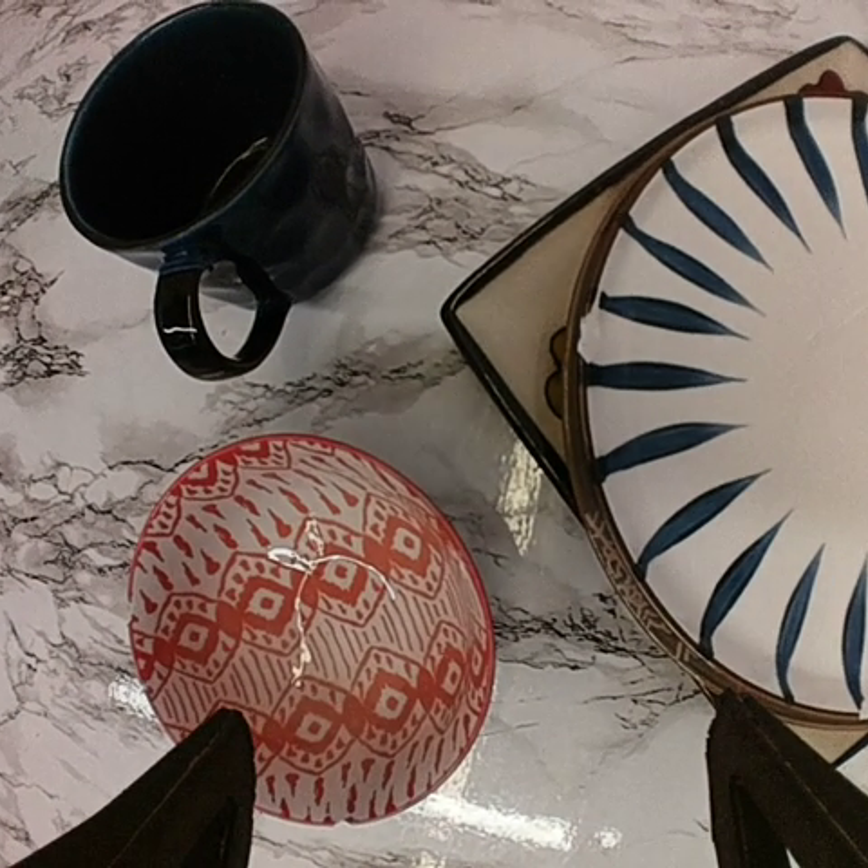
A gripper heading camera-left to come level with the mug halts here. Which error is this, overshot or stopped short?
Options: stopped short | overshot
stopped short
In the camera's view, shifting the gripper which way, left or right, would widen the sideways gap to the mug?
Options: left | right
right
Would the striped plate at <829, 396> have to move rightward in the picture to reach its centre?
Options: yes | no
no
